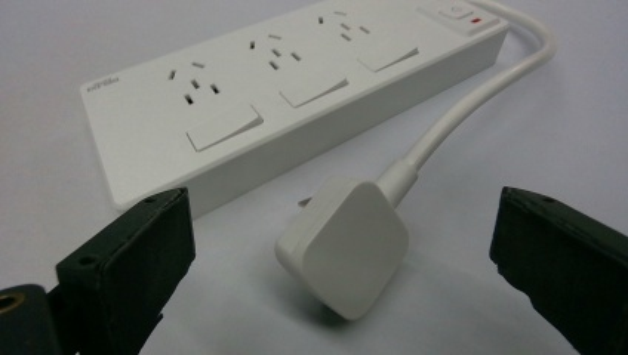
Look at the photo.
Taking depth into account, what's the distance between the plug located at (344, 247) and the power strip located at (282, 82)?
Answer: 8.9 cm
In this picture, how far from the camera is the power strip located at (282, 82)?
Answer: 14.9 cm
Please report the distance between the lens and the plug located at (344, 247).
Answer: 9.3 cm
